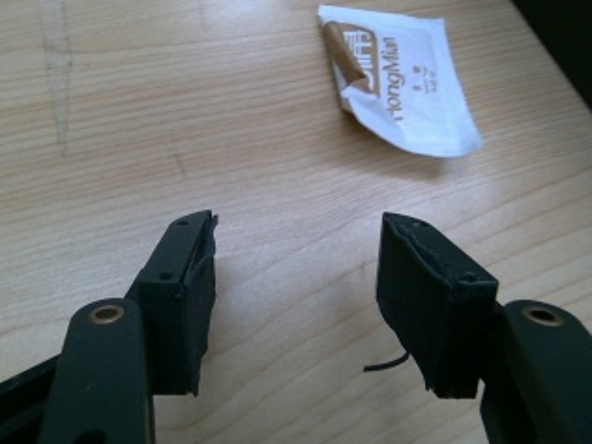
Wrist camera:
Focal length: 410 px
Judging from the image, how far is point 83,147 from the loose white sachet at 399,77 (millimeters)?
around 112 mm
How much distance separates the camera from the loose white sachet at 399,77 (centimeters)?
around 14.9 cm
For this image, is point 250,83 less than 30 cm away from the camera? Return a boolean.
true
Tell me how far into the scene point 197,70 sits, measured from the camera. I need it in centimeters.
around 14.5 cm
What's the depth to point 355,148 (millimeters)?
around 141 mm
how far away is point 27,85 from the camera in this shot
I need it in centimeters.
around 13.5 cm
